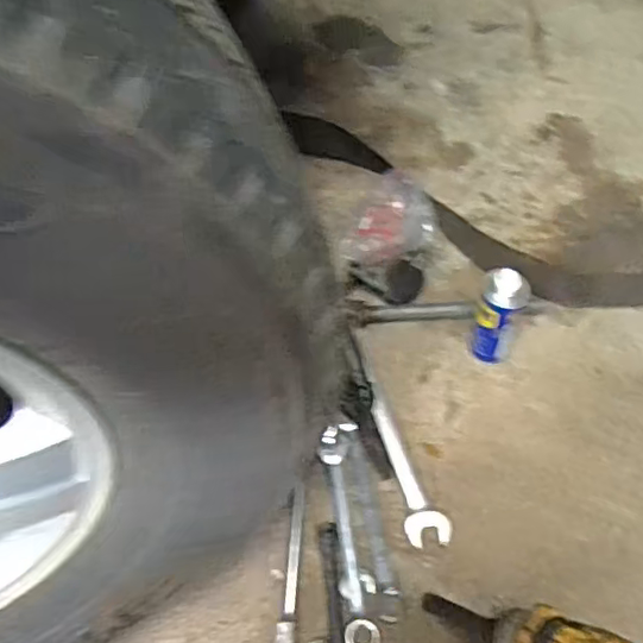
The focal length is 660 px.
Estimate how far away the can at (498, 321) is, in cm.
79.2
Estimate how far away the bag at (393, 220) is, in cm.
92.9
